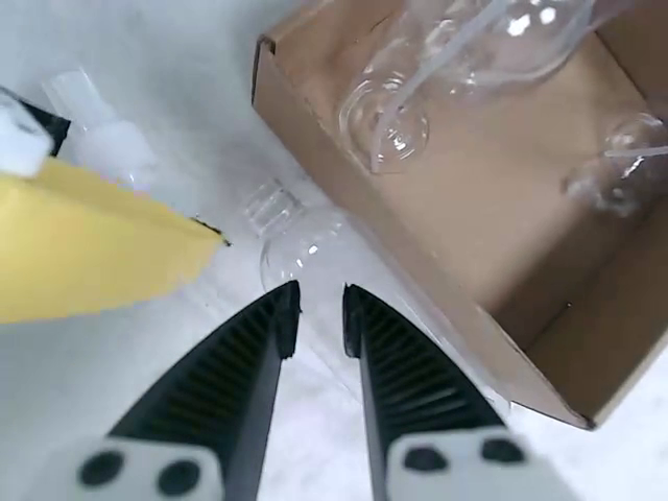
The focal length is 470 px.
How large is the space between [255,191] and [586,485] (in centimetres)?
18.8

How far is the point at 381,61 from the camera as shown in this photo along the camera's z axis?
8.04 inches

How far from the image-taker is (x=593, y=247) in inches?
8.53

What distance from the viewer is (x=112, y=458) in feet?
0.240

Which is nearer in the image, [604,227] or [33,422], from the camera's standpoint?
[33,422]

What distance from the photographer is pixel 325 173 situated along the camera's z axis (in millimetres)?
171

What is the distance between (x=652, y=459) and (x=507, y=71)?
18.8cm

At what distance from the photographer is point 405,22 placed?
208mm

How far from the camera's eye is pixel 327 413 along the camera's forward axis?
18.3 cm

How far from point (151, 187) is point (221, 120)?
3.8 centimetres

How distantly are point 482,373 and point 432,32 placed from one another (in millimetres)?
147

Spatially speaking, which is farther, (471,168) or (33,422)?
(471,168)

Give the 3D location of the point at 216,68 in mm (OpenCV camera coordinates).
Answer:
(-52, -74, 192)

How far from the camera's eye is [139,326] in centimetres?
17.3

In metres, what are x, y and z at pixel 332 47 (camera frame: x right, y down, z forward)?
(-0.005, -0.080, 0.185)

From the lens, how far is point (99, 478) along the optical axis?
0.070 meters

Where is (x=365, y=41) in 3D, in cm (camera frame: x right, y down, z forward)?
(0.9, -9.0, 20.4)

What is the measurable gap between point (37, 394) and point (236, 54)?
14.8cm

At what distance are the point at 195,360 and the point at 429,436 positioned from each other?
50mm

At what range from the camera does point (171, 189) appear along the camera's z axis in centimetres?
18.2

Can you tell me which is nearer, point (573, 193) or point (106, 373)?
point (106, 373)
